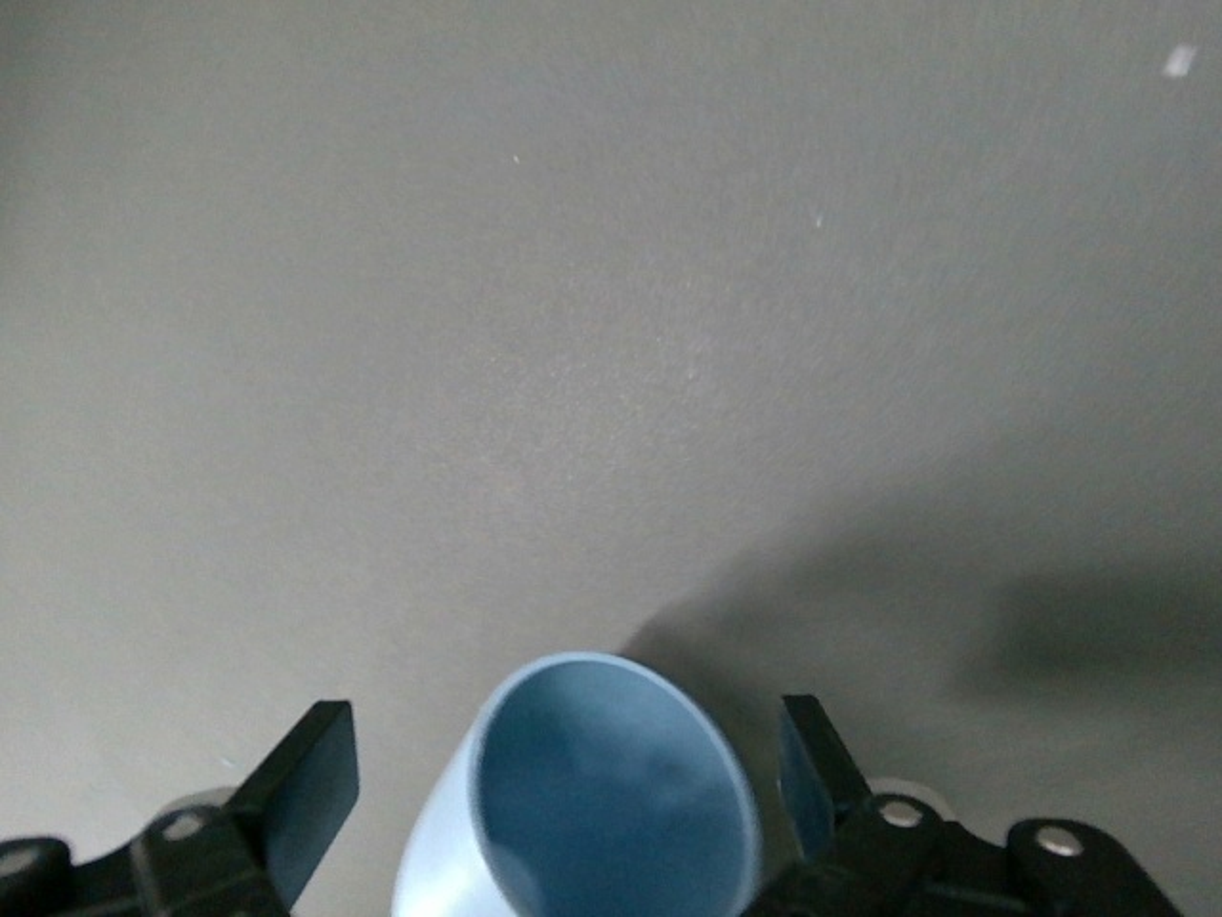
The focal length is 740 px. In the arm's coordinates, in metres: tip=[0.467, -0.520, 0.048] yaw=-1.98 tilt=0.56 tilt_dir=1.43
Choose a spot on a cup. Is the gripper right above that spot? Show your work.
Cup: at (592, 797)
Going straight down, the gripper lands at: (643, 680)
Offset right in the picture ≈ -0.008 m
Offset up in the picture ≈ -0.030 m
Picture right, in the arm's axes = (cos(yaw), sin(yaw)) = (cos(-1.98), sin(-1.98)) = (-0.398, -0.917)
Picture up, in the arm's axes = (-sin(yaw), cos(yaw)) = (0.917, -0.398)
Move = offset right * picture right + offset up * picture up = -0.008 * (-0.398, -0.917) + (-0.030) * (0.917, -0.398) = (-0.024, 0.019) m
Target = tip + move = (0.467, -0.520) + (-0.024, 0.019) = (0.443, -0.501) m
Distance to move = sqrt((-0.024)^2 + 0.019^2) = 0.031 m
Lined up (within 0.02 m)? 0.031 >= 0.02, so no
